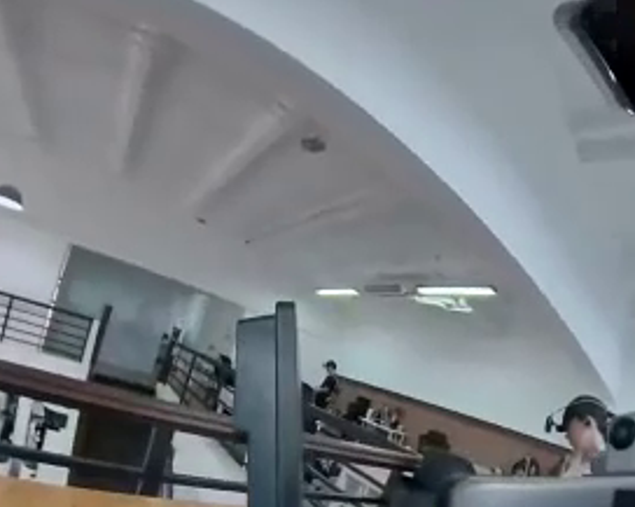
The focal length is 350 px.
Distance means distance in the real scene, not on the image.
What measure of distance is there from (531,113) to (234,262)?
5692mm

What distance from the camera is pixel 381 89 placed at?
4.534 ft

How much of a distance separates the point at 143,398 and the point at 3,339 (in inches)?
236.12

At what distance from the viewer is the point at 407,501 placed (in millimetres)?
1175

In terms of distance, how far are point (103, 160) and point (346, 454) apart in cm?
611.7

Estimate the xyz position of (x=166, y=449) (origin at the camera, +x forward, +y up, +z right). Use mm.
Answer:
(836, -537, -434)

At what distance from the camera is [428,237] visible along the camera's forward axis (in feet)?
14.634

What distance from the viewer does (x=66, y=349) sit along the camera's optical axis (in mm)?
5164

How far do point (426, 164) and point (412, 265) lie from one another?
393.4cm

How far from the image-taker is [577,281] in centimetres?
236.9

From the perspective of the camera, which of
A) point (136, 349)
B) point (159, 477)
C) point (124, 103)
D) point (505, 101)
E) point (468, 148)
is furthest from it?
point (136, 349)

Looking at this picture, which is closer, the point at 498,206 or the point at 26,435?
the point at 498,206

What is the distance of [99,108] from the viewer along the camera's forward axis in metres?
4.249

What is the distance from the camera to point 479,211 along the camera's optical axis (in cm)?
164.6

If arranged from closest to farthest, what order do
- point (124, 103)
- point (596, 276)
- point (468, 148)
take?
point (468, 148) < point (596, 276) < point (124, 103)

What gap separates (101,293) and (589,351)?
6.961 metres

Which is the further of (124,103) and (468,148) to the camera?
(124,103)

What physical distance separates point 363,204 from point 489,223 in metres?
2.689

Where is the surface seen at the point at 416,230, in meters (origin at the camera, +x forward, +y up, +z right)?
(4.413, 0.310, 1.190)

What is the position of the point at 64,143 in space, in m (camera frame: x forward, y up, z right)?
(5.004, 1.995, -3.809)

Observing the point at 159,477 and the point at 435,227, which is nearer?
the point at 159,477

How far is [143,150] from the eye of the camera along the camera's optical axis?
195.01 inches

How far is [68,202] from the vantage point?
5.356m
